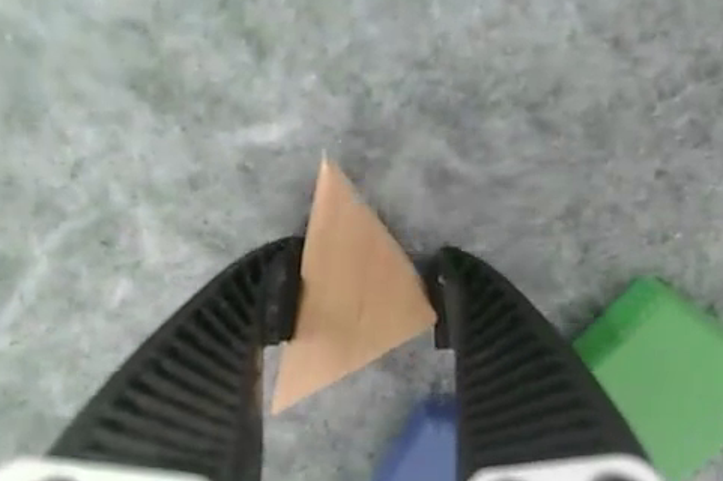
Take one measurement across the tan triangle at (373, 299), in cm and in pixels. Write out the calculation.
True size ≈ 2.3 cm
Edges: (302, 286), (435, 312)
Size in pixels = √((435 − 302)² + (312 − 286)²) = 136 px
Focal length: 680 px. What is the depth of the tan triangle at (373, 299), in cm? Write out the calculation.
Depth = focal length × true size ÷ size in pixels = 680 × 2.3 ÷ 136 = 11.5 cm
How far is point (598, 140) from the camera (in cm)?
11.5
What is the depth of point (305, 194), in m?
0.116
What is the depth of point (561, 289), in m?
0.125
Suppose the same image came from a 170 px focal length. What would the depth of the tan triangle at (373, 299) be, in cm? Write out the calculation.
Depth = focal length × true size ÷ size in pixels = 170 × 2.3 ÷ 136 = 2.9 cm
